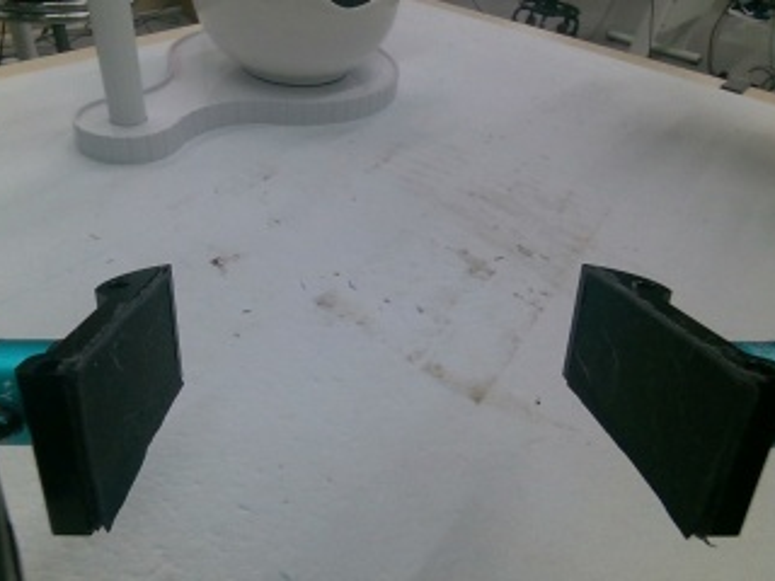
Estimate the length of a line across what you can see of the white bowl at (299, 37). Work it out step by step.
Real size ≈ 10.2 cm
Edge pixels: (216, 43), (379, 43)
Size in the image = 379 - 216 = 163 px
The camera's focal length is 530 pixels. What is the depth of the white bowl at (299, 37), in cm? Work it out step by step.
Depth = focal length · real size / size in the image = 530 · 10.2 / 163 = 33.2 cm
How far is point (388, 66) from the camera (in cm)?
38.9
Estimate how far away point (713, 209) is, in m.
0.31
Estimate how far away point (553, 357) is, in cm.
20.4
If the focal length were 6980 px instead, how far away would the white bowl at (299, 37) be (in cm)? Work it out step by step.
Depth = focal length · real size / size in the image = 6980 · 10.2 / 163 = 436.8 cm
